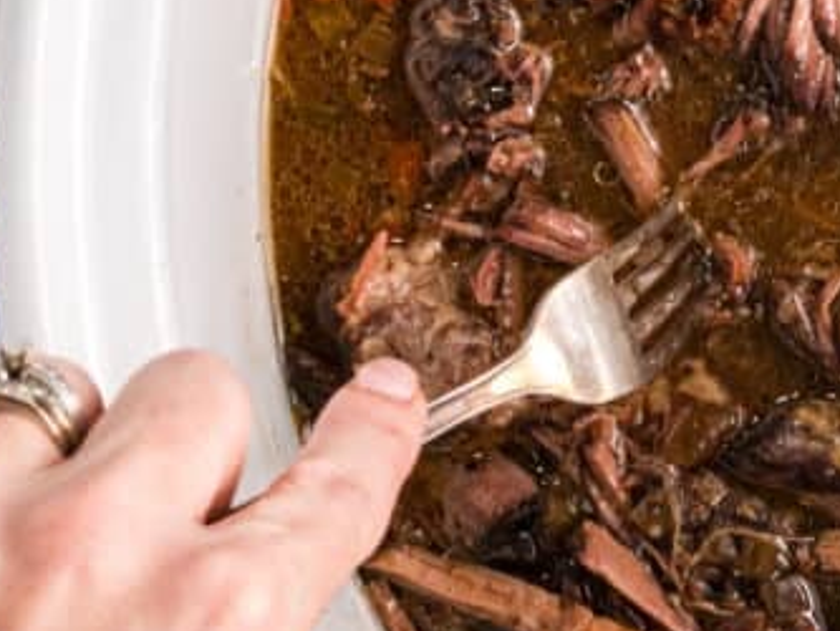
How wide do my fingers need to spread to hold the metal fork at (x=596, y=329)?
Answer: ~2.3 centimetres
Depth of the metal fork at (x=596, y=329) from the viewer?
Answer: ~60.6 centimetres
